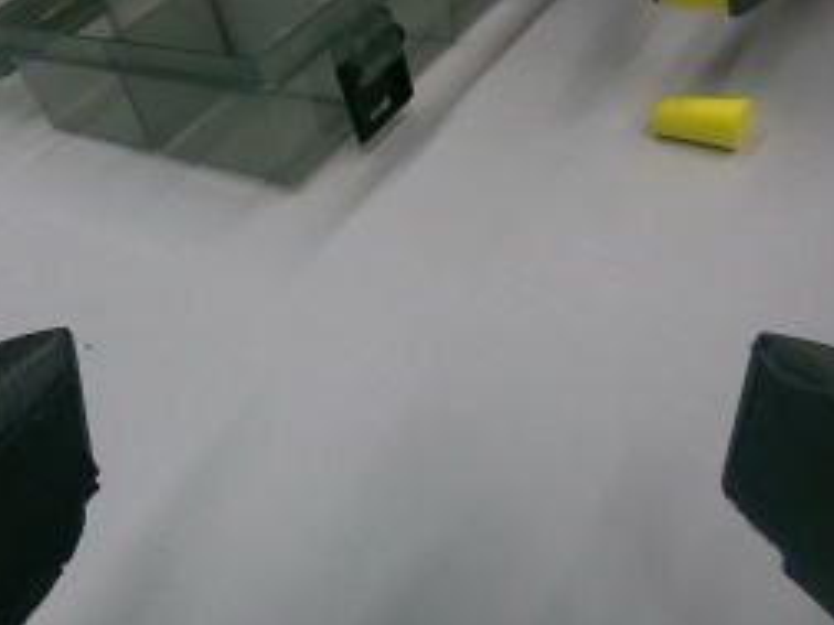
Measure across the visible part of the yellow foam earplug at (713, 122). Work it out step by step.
True size ≈ 2.4 cm
Edges: (653, 117), (748, 126)
Apparent size = √((748 − 653)² + (126 − 117)²) = 95 px
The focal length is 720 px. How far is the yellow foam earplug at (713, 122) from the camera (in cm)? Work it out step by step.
Distance from the camera = focal length × true size ÷ apparent size = 720 × 2.4 ÷ 95 = 18.2 cm
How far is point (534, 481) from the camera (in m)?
0.14
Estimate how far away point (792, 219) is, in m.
0.17
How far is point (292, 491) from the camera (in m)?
0.15
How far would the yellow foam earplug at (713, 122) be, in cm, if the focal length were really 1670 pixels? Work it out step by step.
Distance from the camera = focal length × true size ÷ apparent size = 1670 × 2.4 ÷ 95 = 42.2 cm
